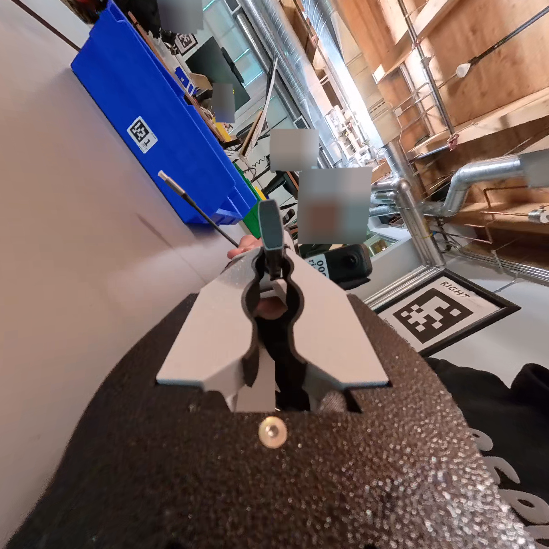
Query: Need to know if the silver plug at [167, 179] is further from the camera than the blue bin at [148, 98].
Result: No.
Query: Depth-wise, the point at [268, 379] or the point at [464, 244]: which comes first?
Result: point at [268, 379]
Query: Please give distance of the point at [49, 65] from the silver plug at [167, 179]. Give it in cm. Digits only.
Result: 21.3
